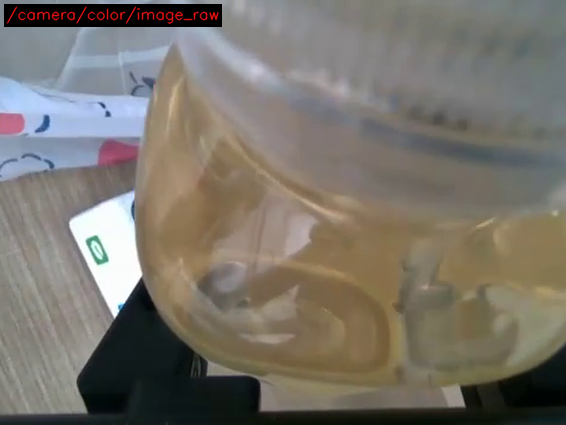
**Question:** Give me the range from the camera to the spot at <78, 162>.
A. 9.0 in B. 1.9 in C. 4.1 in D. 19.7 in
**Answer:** A

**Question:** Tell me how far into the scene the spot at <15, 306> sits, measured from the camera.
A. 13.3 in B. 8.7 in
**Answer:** B

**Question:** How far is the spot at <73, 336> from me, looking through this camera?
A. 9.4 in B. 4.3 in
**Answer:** A

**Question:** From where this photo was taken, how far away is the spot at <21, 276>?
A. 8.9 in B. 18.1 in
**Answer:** A

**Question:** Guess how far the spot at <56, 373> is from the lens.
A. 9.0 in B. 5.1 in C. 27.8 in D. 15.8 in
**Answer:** A

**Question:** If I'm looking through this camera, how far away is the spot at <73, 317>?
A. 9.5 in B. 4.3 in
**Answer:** A

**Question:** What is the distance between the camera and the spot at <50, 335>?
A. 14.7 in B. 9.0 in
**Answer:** B

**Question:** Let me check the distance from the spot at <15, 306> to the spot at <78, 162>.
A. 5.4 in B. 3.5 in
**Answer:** B

